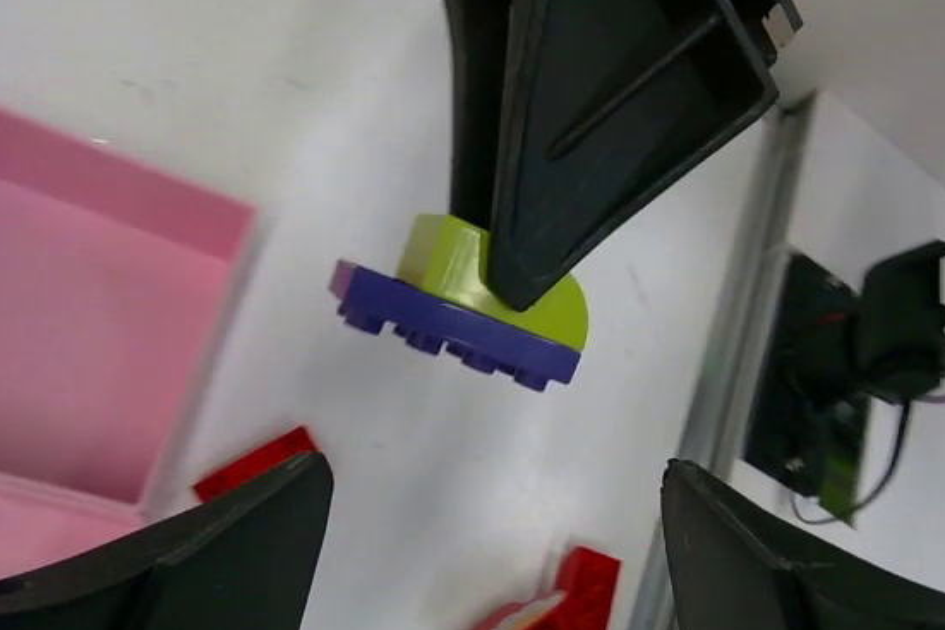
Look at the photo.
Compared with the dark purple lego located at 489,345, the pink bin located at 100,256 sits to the left in the photo.
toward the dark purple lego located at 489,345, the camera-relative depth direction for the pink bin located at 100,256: closer
